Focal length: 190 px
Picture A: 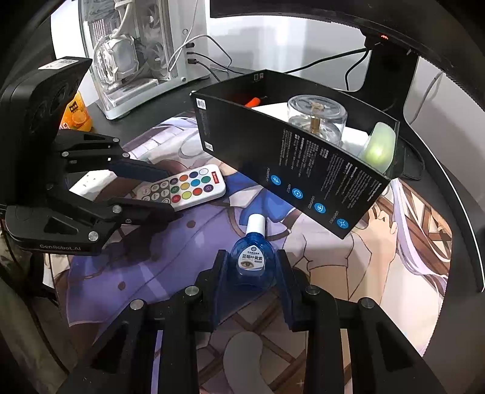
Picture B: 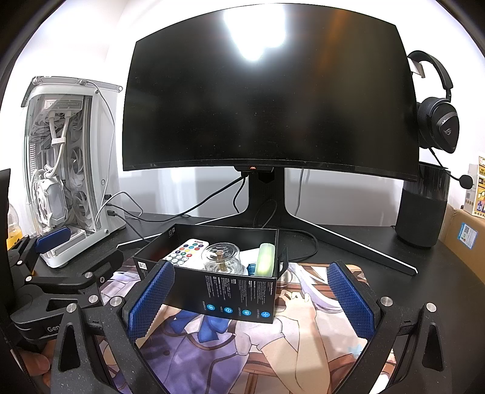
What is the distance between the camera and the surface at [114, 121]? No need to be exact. 35 centimetres
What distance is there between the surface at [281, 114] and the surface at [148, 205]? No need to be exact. 74 centimetres
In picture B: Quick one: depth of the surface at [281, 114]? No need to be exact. 26 centimetres
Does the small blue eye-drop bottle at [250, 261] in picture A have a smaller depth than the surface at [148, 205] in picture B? Yes
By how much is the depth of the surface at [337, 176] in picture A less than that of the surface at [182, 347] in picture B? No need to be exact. 4 centimetres
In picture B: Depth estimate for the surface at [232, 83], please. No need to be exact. 25 centimetres
